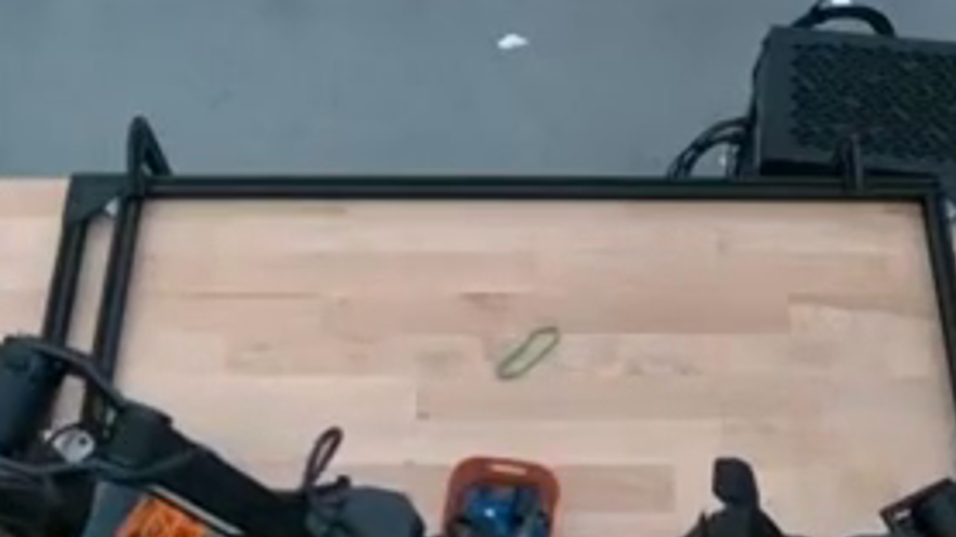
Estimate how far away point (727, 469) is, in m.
0.82
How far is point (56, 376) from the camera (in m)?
0.70
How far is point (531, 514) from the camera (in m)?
0.84
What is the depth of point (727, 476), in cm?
81.2
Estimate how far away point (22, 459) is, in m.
0.68
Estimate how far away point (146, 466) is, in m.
0.70
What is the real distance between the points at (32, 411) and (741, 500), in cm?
48.8
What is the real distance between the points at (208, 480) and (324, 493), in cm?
11.6
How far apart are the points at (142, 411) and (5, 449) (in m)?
0.09
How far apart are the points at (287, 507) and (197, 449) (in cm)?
10.3
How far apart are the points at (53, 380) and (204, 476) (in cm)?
11.8
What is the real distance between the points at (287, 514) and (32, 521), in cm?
23.7
